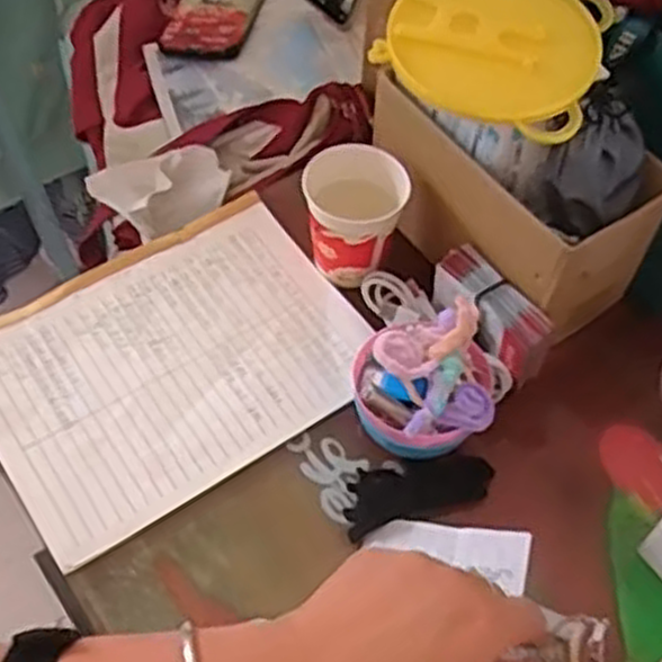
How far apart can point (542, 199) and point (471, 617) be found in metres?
0.302

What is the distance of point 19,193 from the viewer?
1.180m

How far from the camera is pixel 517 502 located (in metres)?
0.569

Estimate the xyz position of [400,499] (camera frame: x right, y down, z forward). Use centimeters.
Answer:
(4.4, 10.7, 56.6)

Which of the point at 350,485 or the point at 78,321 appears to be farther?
the point at 78,321

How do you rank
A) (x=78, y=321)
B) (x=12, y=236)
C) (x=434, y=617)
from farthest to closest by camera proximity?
(x=12, y=236), (x=78, y=321), (x=434, y=617)

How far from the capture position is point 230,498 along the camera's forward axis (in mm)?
572

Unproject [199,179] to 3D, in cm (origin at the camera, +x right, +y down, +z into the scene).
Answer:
(-11.2, -12.9, 76.3)

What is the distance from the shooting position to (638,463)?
59.7 cm

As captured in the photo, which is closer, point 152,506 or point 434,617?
point 434,617

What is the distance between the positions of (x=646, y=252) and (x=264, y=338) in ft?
0.896

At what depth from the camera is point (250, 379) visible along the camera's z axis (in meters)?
0.614

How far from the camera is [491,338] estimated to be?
60.1cm

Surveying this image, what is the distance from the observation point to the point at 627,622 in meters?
0.538

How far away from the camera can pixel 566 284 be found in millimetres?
566

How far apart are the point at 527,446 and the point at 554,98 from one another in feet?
0.738

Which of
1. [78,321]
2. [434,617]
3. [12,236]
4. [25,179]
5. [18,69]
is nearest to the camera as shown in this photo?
[434,617]

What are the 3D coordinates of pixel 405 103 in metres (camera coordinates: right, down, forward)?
(0.051, -0.156, 0.609)

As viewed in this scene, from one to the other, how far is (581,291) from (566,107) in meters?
0.124

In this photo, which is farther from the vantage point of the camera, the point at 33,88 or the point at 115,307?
the point at 33,88

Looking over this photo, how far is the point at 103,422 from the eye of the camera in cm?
58.7

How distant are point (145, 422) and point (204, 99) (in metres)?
0.341

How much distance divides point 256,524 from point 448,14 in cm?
34.2
